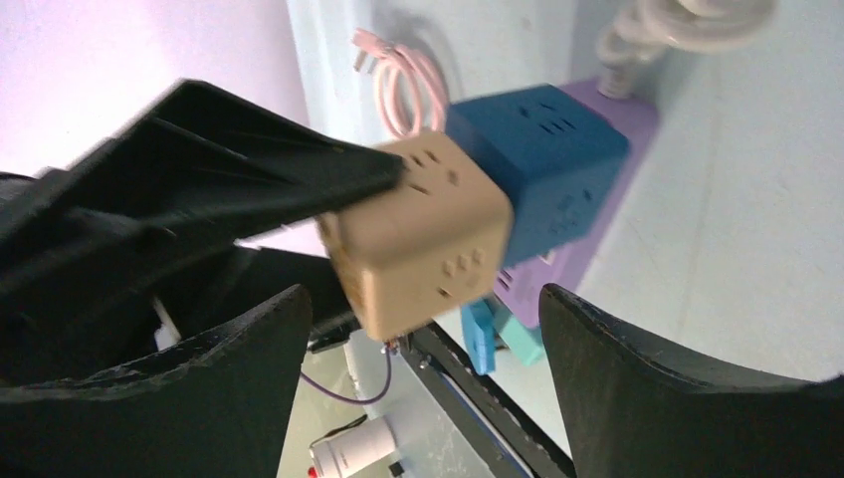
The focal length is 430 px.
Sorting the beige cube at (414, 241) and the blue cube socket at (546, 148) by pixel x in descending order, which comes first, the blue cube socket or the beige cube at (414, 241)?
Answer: The blue cube socket
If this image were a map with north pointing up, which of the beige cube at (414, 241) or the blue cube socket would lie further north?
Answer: The blue cube socket
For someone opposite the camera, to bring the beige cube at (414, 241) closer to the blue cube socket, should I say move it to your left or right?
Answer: Left
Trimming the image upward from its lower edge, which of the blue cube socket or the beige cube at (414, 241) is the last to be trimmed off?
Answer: The blue cube socket
